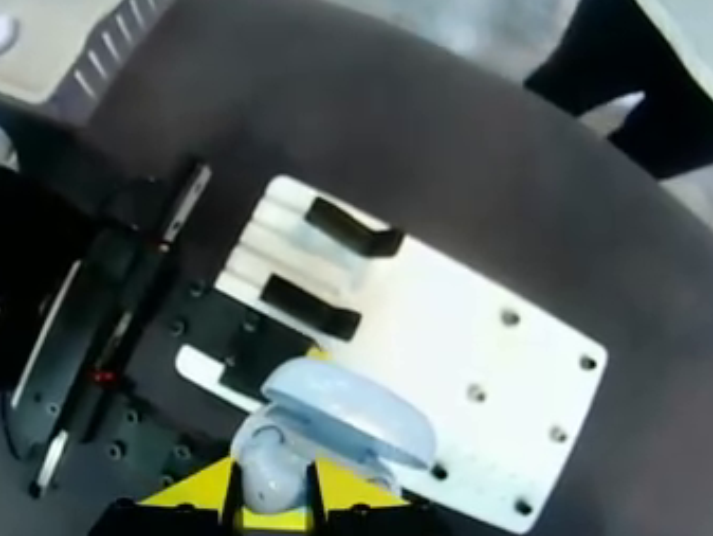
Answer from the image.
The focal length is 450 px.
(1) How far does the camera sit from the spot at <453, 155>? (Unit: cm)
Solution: The range from the camera to the spot at <453, 155> is 33.7cm.
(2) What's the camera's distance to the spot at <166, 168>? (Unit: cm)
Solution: The camera is separated from the spot at <166, 168> by 31.1cm.
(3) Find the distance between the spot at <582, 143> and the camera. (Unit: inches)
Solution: The camera sees the spot at <582, 143> at a depth of 14.0in.
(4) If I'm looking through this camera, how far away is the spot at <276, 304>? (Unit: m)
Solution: The spot at <276, 304> has a depth from the camera of 0.274m.
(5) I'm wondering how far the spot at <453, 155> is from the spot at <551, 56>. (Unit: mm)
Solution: Measured in 3D, the distance from the spot at <551, 56> to the spot at <453, 155> is 620mm.
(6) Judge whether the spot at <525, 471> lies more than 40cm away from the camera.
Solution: nope
